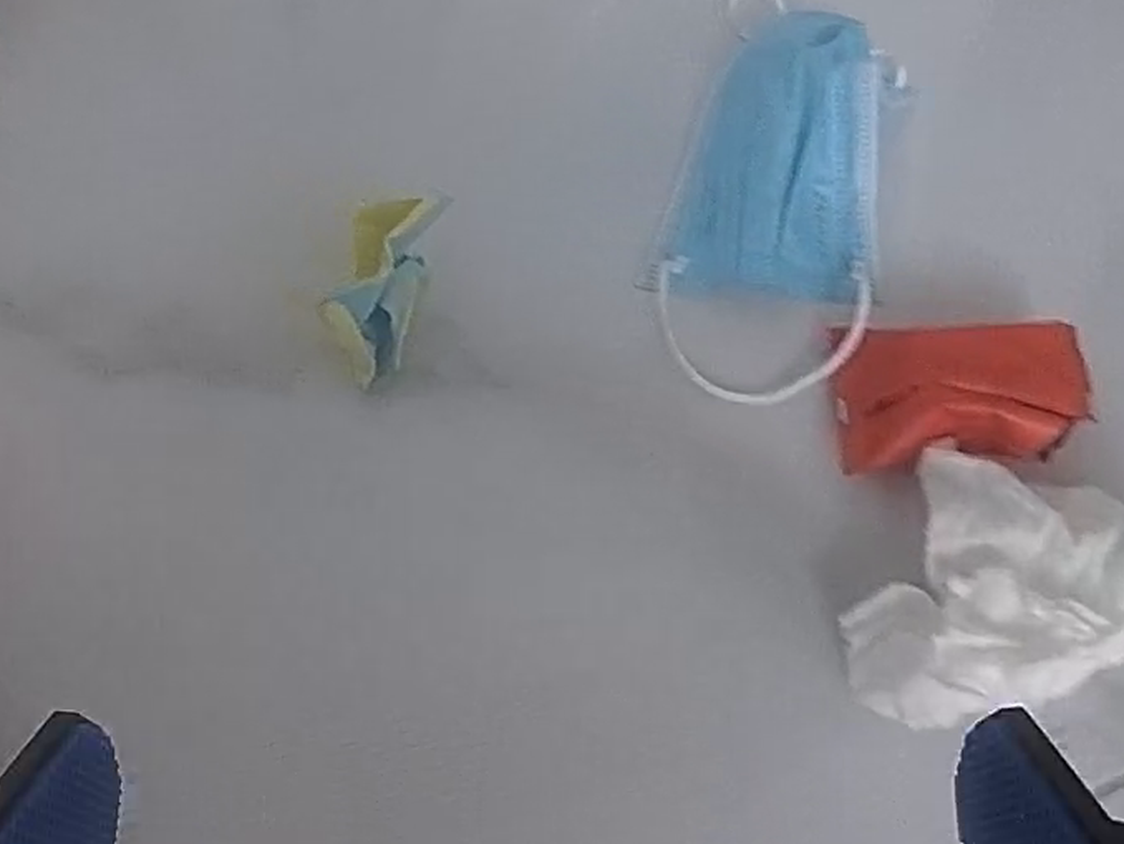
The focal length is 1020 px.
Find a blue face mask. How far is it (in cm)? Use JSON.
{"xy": [781, 184], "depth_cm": 32.1}
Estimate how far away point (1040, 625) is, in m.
0.228
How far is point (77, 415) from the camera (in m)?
0.324
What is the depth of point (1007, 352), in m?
0.276
